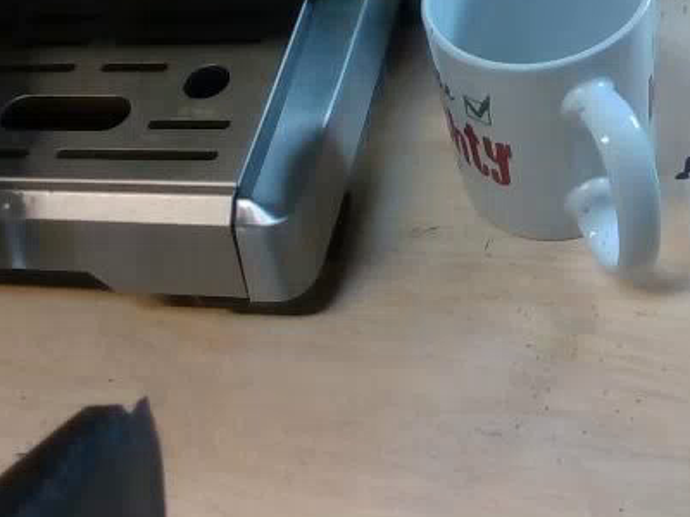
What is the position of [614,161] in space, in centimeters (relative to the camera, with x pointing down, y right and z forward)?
(-3.1, 8.5, 32.7)

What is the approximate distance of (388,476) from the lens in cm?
36.7

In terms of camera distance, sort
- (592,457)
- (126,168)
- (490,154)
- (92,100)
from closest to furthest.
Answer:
1. (592,457)
2. (490,154)
3. (126,168)
4. (92,100)

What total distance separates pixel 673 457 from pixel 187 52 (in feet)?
0.817

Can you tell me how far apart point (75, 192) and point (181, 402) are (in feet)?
0.290

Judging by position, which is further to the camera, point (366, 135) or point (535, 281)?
point (366, 135)

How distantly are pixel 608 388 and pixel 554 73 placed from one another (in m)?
0.113

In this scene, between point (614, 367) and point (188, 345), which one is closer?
point (614, 367)

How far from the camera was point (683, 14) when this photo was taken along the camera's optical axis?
1.537ft

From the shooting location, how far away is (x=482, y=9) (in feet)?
1.313

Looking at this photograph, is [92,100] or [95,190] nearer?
[95,190]

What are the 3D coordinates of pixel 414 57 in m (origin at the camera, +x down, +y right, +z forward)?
(-0.095, 0.033, 0.492)

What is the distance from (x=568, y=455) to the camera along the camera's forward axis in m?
0.356

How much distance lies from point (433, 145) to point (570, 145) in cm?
10.0

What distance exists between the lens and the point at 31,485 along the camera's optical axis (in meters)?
0.087

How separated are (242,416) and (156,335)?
5.6 cm

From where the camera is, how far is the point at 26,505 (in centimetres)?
8.4

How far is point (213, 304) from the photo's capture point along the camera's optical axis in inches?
16.96

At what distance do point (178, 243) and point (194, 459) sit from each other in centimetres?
7.8

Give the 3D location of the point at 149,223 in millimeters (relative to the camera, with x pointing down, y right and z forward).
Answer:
(-13, -71, 393)

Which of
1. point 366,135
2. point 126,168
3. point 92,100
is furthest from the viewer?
point 366,135

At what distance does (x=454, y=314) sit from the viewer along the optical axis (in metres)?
0.401

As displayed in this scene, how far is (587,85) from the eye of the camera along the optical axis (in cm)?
34.3
